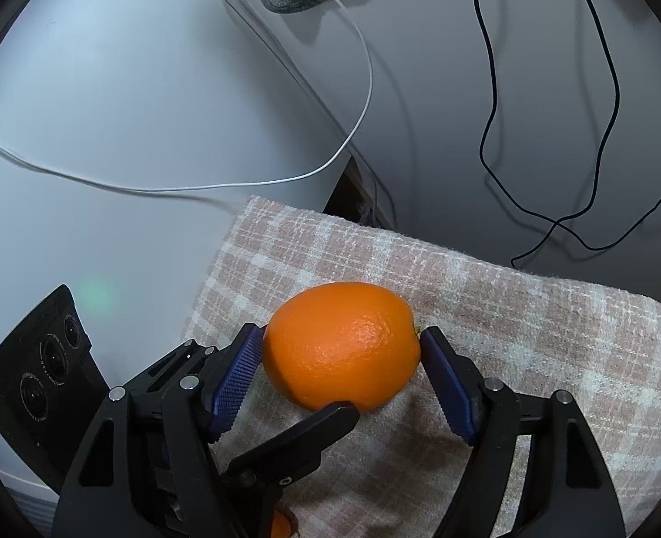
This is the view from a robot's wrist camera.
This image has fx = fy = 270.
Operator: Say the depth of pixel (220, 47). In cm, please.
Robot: 18.5 cm
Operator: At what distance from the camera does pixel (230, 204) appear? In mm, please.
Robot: 264 mm
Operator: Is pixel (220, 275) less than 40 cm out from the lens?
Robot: Yes
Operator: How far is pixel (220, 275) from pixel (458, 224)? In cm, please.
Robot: 39.4 cm
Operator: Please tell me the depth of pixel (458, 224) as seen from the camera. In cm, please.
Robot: 43.5 cm
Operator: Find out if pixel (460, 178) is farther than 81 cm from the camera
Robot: No
